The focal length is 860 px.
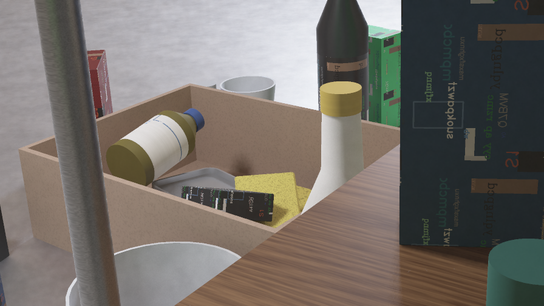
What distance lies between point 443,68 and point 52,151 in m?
0.814

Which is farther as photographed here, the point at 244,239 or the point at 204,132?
the point at 204,132

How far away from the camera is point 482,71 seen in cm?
33.3

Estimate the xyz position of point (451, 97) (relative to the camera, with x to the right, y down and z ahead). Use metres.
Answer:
(0.071, -0.022, 0.339)

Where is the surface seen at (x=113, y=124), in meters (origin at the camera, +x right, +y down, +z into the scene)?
(-0.210, -0.038, 1.145)

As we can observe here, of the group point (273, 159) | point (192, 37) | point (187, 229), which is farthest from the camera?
point (192, 37)

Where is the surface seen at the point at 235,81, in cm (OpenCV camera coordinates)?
(-5.7, -11.4, 136.1)

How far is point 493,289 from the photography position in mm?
279

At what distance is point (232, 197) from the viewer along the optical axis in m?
0.908

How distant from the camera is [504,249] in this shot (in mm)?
288

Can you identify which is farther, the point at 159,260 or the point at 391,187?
the point at 159,260

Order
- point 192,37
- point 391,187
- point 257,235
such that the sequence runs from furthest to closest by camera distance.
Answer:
point 192,37 → point 257,235 → point 391,187

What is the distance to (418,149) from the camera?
34.9 centimetres

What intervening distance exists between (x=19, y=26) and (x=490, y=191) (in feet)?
6.550

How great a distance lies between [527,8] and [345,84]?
12.03 inches

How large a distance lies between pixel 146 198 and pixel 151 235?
4.4 cm

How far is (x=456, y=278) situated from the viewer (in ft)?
1.116

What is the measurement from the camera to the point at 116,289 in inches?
11.55

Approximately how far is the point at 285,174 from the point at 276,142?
174mm

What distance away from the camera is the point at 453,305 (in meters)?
0.323

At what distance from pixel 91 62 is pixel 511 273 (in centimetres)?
99.3

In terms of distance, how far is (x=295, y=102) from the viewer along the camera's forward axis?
1524 millimetres

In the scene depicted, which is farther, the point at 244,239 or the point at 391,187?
the point at 244,239
